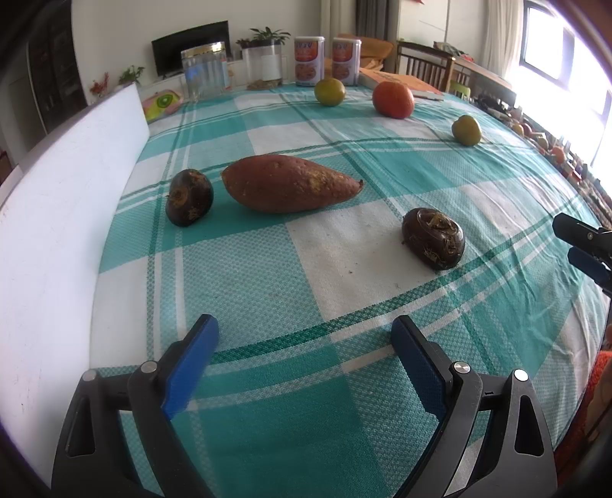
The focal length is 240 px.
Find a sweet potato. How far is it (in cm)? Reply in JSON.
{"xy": [268, 182], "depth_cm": 14.0}
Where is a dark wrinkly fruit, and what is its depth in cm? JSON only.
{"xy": [190, 199], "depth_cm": 14.7}
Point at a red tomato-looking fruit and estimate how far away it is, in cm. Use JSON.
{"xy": [392, 97], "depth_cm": 27.4}
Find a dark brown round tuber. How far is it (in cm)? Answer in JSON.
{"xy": [432, 236], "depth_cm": 12.6}
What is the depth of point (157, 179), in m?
0.203
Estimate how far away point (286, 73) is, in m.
0.410
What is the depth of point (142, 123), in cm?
25.5
